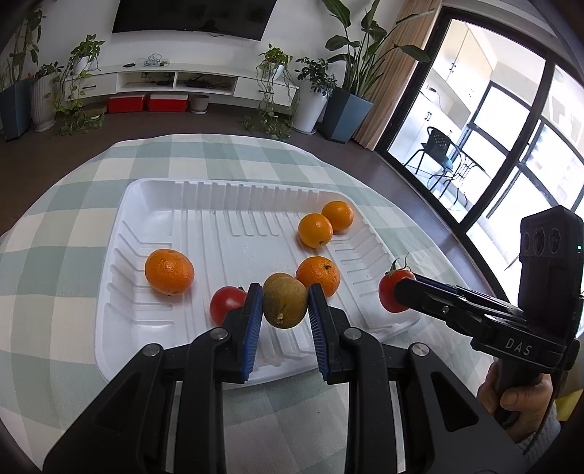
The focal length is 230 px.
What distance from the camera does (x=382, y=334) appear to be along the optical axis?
0.483ft

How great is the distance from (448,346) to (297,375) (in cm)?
19.8

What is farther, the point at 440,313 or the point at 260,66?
the point at 260,66

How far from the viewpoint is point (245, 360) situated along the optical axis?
6.7cm

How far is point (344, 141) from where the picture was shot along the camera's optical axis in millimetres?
2057

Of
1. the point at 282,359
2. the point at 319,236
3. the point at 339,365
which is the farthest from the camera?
the point at 319,236

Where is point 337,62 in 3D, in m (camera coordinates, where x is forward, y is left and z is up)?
(1.577, -0.478, 1.559)

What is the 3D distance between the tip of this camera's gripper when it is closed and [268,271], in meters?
0.07

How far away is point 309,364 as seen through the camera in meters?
0.12

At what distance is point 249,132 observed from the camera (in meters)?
1.48

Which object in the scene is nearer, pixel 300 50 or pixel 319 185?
pixel 319 185

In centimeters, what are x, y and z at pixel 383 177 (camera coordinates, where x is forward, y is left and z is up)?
(184.8, -87.6, 50.2)

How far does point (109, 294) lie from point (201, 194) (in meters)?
0.14

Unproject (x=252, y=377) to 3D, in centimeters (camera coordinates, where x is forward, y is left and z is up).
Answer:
(10.3, 1.8, -7.8)

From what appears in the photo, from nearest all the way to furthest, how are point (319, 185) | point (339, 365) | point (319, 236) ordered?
1. point (339, 365)
2. point (319, 236)
3. point (319, 185)

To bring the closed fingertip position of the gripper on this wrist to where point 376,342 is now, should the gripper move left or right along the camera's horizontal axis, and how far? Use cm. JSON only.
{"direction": "right", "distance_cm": 3.2}

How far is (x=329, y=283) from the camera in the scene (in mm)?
175

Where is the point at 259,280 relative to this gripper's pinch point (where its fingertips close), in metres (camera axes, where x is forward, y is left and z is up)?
(0.056, 0.021, -0.005)

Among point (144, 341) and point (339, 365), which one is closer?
point (339, 365)

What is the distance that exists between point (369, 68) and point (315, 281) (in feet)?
6.79

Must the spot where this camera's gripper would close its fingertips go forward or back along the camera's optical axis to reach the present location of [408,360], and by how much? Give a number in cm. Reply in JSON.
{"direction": "back", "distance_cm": 7.1}

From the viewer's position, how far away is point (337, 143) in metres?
2.05

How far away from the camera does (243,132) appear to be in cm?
145.0

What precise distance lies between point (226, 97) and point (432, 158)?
7.313 feet

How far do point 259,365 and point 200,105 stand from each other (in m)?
1.88

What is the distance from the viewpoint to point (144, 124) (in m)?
1.21

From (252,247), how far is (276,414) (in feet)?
0.48
